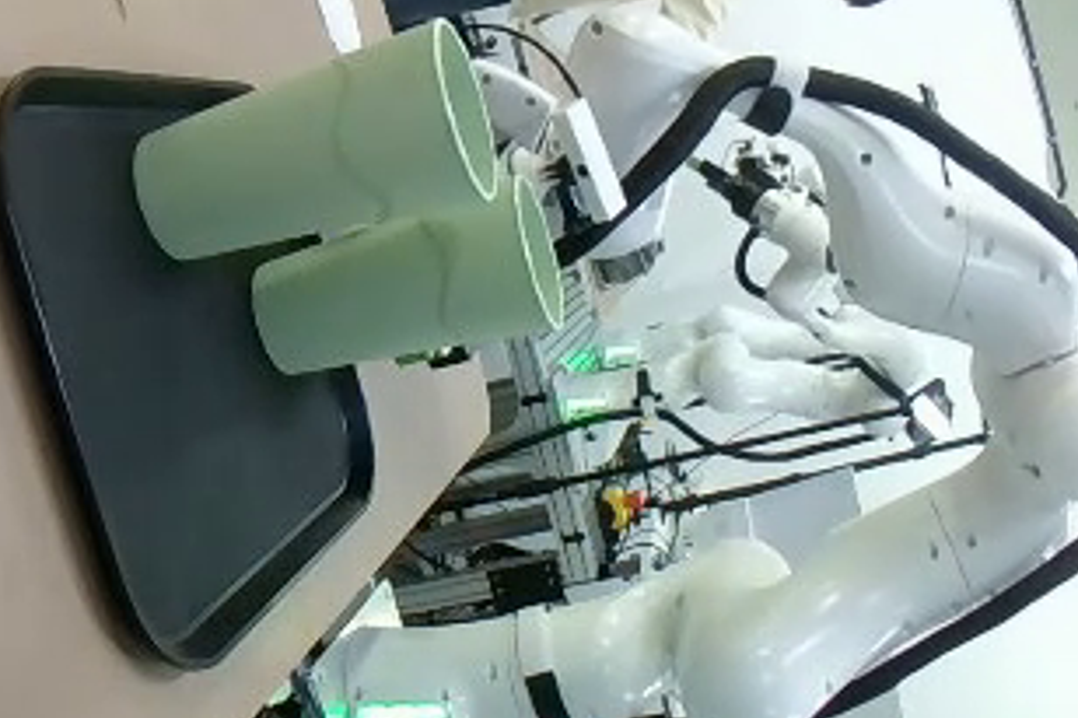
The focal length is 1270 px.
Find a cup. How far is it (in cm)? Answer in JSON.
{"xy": [379, 138], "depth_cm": 52.0}
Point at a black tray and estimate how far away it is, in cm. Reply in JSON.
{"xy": [222, 471], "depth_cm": 62.2}
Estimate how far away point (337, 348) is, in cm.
68.3
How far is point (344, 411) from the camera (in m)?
0.812
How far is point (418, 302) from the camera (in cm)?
65.4
